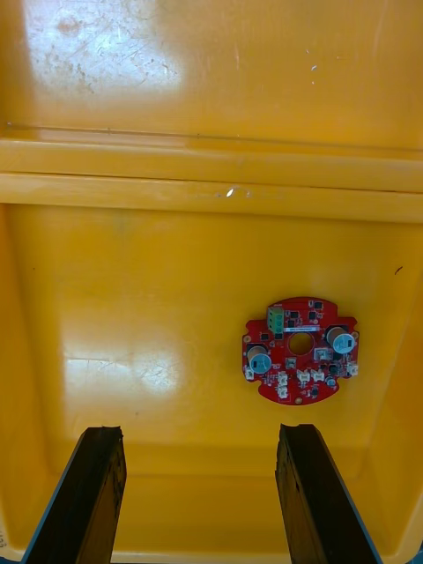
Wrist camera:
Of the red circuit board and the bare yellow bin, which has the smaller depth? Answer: The bare yellow bin
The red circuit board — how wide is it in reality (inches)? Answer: 3.5 inches
